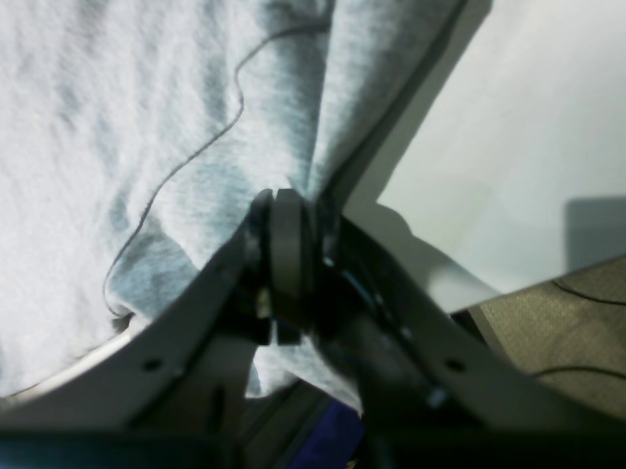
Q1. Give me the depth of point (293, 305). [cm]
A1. Depth: 9.7 centimetres.

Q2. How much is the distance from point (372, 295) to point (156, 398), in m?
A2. Roughly 0.044 metres.

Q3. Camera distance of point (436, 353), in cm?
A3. Maybe 6.1 centimetres.

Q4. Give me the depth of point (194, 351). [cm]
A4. 6.2 centimetres or so.

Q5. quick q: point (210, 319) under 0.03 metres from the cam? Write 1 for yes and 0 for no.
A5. 0

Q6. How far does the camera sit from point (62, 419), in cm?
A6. That's 4.8 centimetres.

